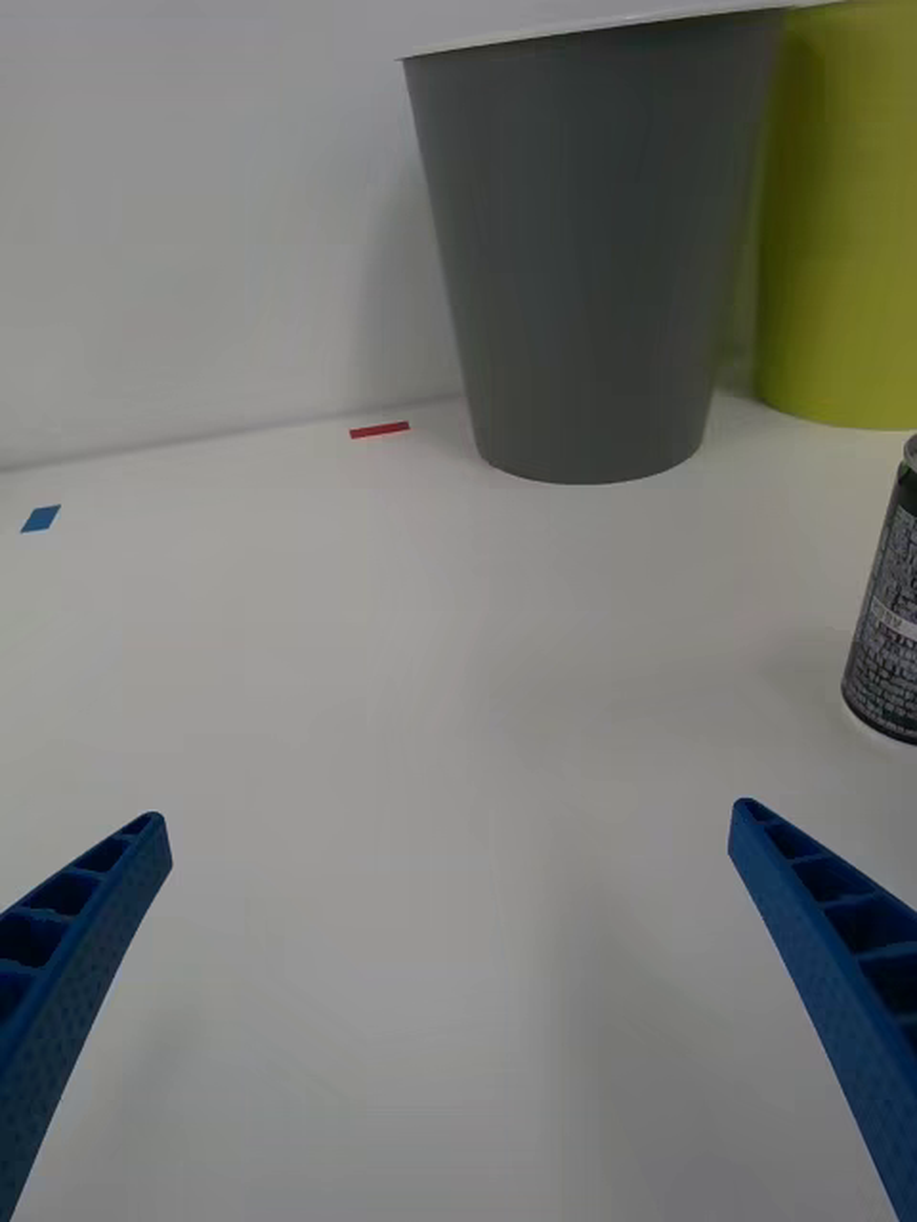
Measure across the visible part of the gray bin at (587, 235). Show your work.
True size ≈ 22.8 cm
Edge pixels: (592, 34), (655, 472)
Size in pixels = √((655 − 592)² + (472 − 34)²) = 443 px
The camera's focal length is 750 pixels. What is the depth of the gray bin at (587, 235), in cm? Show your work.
Distance = focal length × true size / size in pixels = 750 × 22.8 / 443 = 38.6 cm
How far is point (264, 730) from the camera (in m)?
0.31
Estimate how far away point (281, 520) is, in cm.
46.7
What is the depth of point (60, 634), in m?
0.39
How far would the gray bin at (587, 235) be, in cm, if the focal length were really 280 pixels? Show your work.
Distance = focal length × true size / size in pixels = 280 × 22.8 / 443 = 14.4 cm
